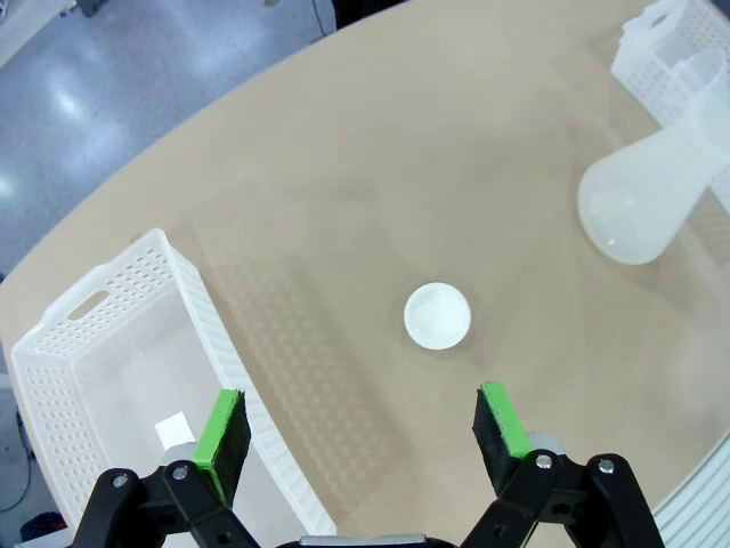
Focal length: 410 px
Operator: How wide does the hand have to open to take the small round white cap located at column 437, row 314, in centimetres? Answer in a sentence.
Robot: For the small round white cap located at column 437, row 314, the width is 5.4 centimetres.
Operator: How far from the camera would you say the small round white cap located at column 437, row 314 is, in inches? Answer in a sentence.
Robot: Relative to the camera, the small round white cap located at column 437, row 314 sits at a depth of 12.7 inches.
